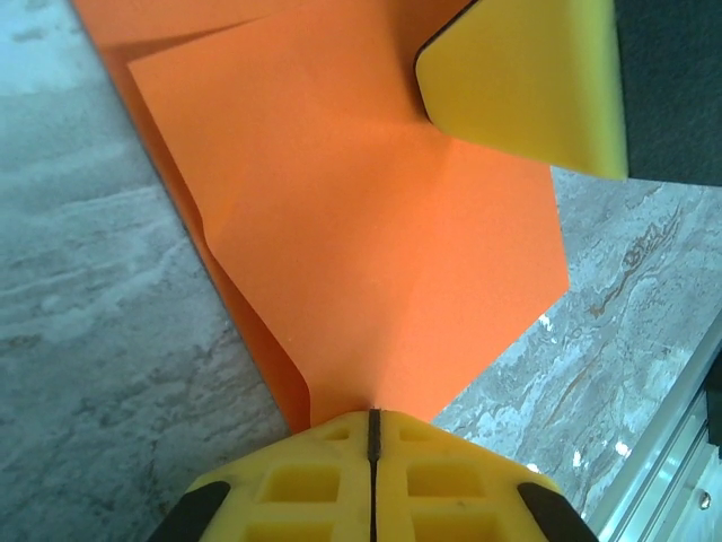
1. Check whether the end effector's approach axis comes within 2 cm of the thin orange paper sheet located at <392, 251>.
no
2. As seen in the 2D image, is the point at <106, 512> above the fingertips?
no
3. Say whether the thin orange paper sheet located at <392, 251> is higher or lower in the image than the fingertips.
higher
